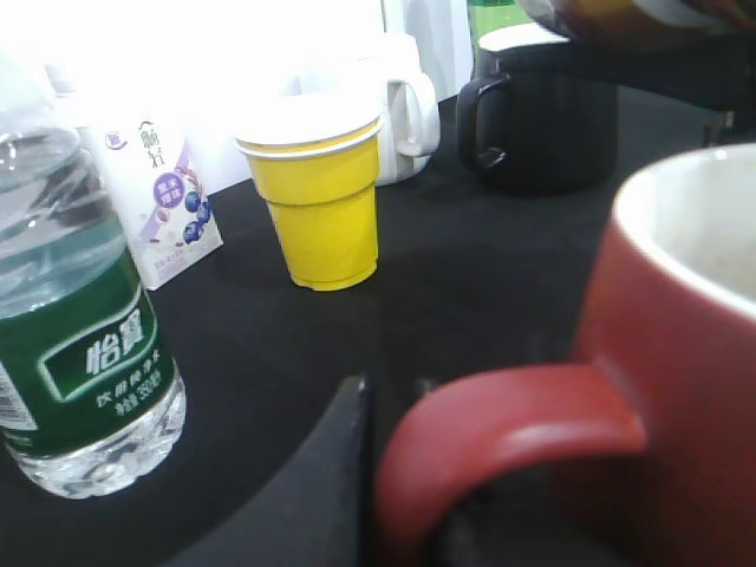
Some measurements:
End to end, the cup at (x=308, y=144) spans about 103 mm.
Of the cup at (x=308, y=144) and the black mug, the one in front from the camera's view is the cup.
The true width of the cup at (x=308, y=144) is 55 mm.
